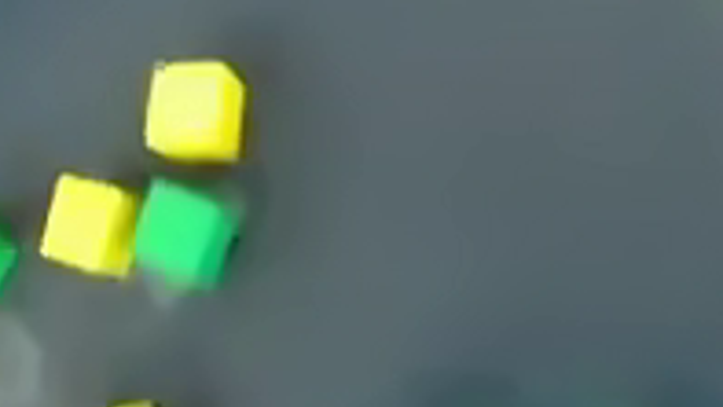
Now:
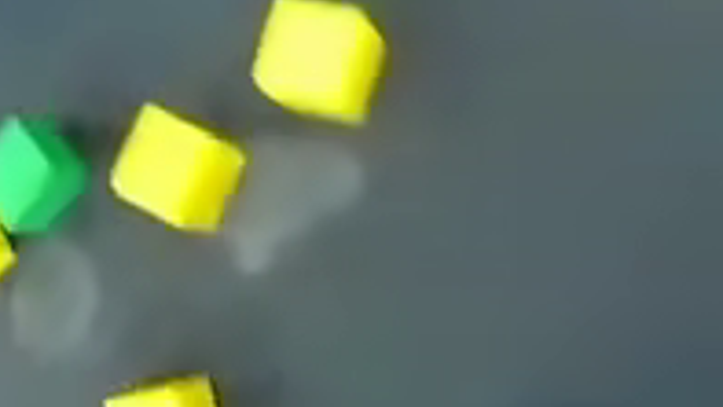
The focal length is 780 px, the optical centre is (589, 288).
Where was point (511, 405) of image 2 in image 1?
[412, 371]
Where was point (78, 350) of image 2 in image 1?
[31, 406]
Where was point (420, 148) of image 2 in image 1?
[295, 169]
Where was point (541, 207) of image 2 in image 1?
[404, 198]
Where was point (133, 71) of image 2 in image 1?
[42, 151]
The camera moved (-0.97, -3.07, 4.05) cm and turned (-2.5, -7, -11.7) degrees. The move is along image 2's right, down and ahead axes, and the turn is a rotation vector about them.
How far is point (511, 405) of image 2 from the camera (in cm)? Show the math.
In image 1: (412, 371)
Lens distortion: small
Corrected for the turn = (412, 371) rotated by (2.5, 7, 11.7) degrees = (500, 308)
Disparity in y = 308 - 405 = -97 px
Pixels from centre = 308 - 288 = 20 px
Depth = (focal length * move down - pixels from centre * move ahead) / disparity = (780 * (-3.07) - 20 * 4.05) / (-97) = (-2394.6 - 81) / (-97) = -2475.6 / (-97) = 25.5 cm
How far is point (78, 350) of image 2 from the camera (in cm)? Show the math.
In image 1: (31, 406)
Lens distortion: too large to triangulate
Depth ~ 24.8 cm
